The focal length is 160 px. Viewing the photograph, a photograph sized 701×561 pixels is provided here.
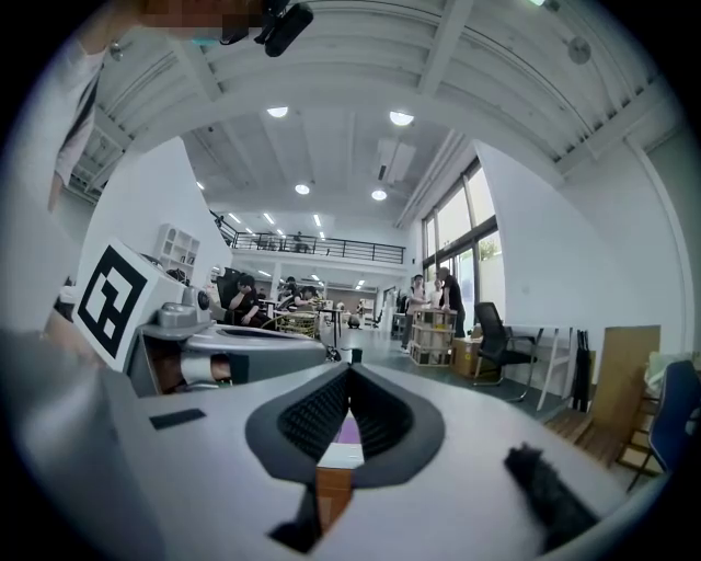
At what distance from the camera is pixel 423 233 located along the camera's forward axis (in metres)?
5.705

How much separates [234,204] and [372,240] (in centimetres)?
637.3

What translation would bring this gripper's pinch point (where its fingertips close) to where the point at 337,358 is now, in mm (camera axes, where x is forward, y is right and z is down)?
(1960, -208, 963)

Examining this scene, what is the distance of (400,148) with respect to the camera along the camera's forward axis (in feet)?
11.955

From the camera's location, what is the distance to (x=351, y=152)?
14.120 feet

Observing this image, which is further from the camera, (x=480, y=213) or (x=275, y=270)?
(x=275, y=270)

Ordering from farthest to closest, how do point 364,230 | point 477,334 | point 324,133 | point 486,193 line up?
1. point 364,230
2. point 324,133
3. point 486,193
4. point 477,334

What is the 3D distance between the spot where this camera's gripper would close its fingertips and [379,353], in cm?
317.1

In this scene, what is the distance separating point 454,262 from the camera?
3856mm

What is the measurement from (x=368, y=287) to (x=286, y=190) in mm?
5473

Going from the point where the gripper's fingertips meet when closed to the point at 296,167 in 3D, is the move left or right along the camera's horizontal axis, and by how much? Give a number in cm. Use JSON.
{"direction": "left", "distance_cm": 207.3}

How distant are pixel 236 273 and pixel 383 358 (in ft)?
8.357

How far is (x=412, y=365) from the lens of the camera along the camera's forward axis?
89.73 inches

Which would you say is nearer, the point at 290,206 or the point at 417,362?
the point at 417,362

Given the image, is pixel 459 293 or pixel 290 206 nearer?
pixel 459 293

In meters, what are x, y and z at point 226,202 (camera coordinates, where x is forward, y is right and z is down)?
(5.948, -5.805, -3.642)

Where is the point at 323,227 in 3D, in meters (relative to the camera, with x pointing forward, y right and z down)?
(6.980, -1.338, -2.418)

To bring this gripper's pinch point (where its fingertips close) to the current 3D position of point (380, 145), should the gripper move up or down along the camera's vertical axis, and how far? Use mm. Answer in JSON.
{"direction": "up", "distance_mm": 3738}

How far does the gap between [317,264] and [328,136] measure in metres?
4.293

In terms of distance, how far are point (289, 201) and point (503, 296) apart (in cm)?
746.8

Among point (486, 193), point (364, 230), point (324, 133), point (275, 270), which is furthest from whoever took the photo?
point (364, 230)

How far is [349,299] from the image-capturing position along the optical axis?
7.160 metres

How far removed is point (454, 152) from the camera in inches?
119.06

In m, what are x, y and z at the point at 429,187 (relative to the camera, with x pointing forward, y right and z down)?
(4.422, 2.336, -2.914)

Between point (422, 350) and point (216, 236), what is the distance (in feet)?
17.427

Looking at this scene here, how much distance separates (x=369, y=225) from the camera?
22.197 feet

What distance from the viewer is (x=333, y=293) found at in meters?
7.102
